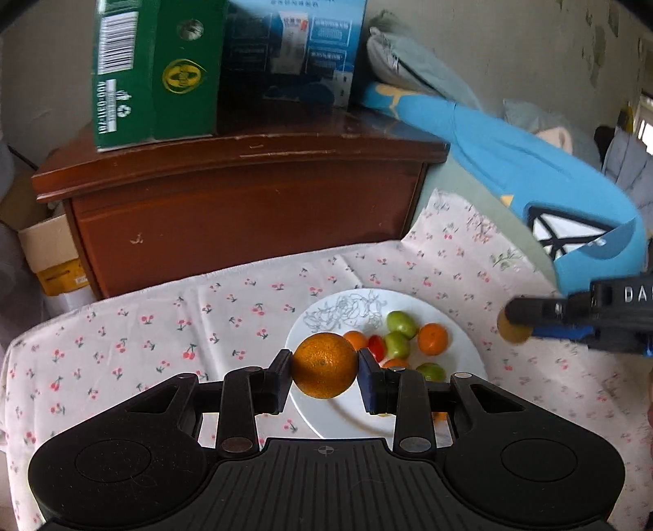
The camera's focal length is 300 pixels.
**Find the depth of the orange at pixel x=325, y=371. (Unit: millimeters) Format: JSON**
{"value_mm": 131}

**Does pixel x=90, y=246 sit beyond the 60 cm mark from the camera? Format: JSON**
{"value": false}

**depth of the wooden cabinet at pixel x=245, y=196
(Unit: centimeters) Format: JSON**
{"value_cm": 30.3}

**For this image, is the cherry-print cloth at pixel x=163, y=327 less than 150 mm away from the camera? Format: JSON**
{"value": false}

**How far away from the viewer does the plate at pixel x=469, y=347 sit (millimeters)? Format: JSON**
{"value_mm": 305}

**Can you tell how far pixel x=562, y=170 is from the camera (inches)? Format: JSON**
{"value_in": 9.6}

